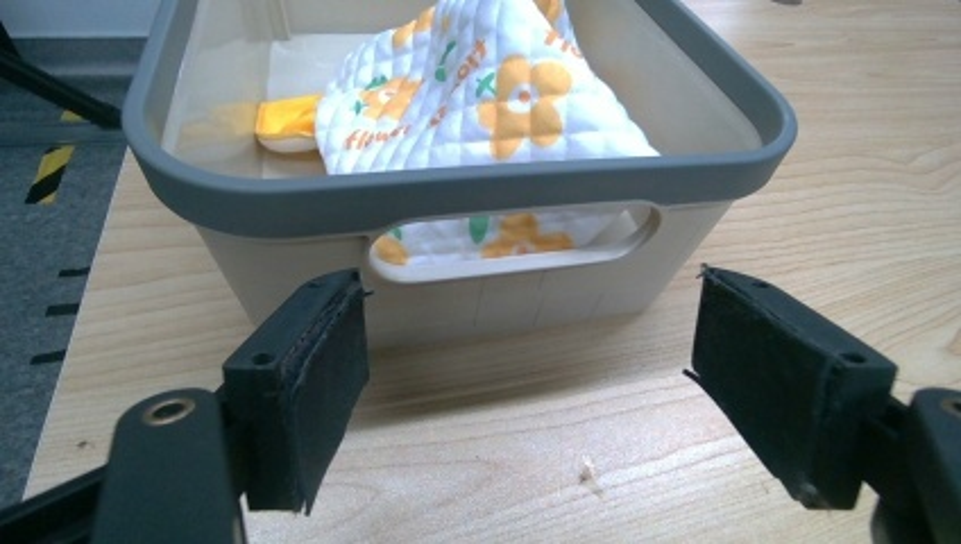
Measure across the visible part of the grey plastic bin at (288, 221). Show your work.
Real size: about 16.5 cm
Opposite edges: (146, 172), (771, 172)
Apparent size = 771 - 146 = 625 px
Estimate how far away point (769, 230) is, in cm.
25.6
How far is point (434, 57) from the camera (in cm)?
19.1
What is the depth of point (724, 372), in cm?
9.0
